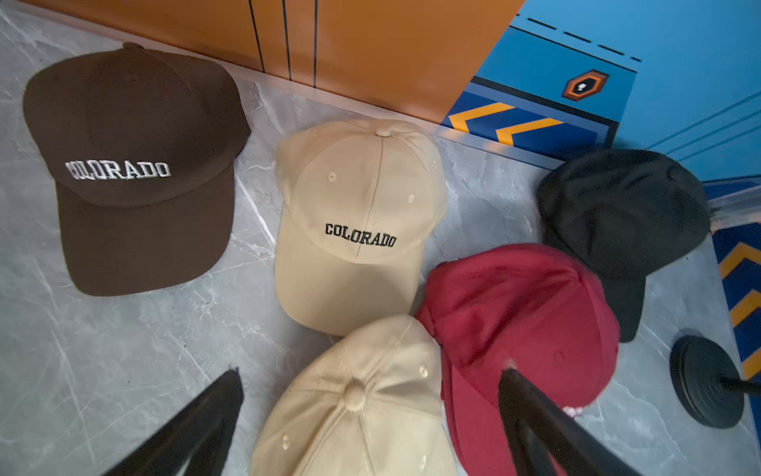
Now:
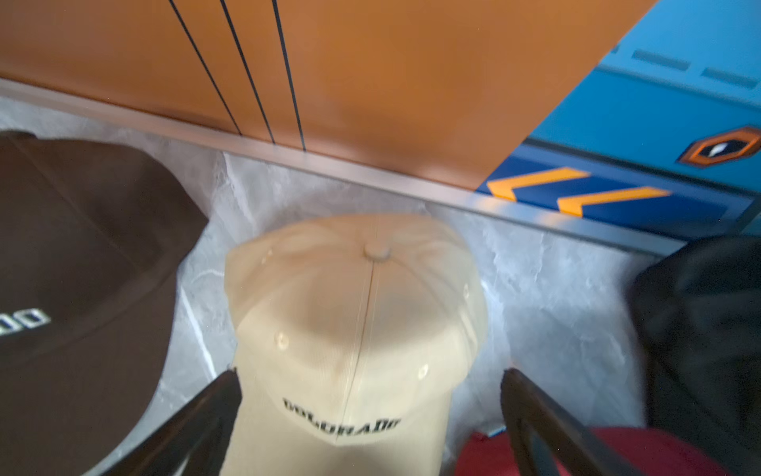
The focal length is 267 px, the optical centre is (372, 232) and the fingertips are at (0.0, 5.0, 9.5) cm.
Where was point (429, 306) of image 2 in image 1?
[415, 162]
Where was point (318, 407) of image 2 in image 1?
[351, 219]
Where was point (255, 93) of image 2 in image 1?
[286, 32]
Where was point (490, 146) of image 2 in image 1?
[449, 83]
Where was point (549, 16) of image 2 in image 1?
out of view
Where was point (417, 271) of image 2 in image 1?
[407, 144]
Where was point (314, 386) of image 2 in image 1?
[350, 205]
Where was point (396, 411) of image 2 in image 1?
[395, 228]
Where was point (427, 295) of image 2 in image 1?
[414, 157]
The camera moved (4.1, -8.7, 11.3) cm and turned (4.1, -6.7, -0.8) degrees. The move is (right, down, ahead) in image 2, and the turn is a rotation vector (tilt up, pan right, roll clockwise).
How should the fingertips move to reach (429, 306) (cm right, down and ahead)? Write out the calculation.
In image 1: (415, 162)
Lens distortion: small, but non-square pixels can throw off triangulation
Depth: about 15.3 cm
Right of the camera: about 3.3 cm
Down from the camera: about 4.0 cm
Offset = (right, down, depth) - fingertips = (3.3, 4.0, 15.3) - (0.0, 5.0, 9.5) = (3.3, -1.0, 5.8) cm
Is that point where the fingertips would close? no
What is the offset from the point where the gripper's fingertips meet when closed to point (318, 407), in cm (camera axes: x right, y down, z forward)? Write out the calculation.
In image 1: (351, 219)
Lens distortion: small
Without the rotation = (351, 219) rotated by (-4.1, 6.7, 0.8) degrees = (382, 238)
Disparity in y = 238 - 407 = -169 px
Pixels from centre = 238 - 232 = 6 px
Depth = (focal length * move down - pixels from centre * move ahead) / disparity = (267 * (-8.7) - 6 * 11.3) / (-169) = (-2322.9 - 67.8) / (-169) = -2390.7 / (-169) = 14.1 cm
Right of the camera: about -2.9 cm
Down from the camera: about 8.7 cm
Offset = (right, down, depth) - fingertips = (-2.9, 8.7, 14.1) - (0.0, 5.0, 9.5) = (-2.9, 3.7, 4.6) cm
Is that point where the fingertips would close? no
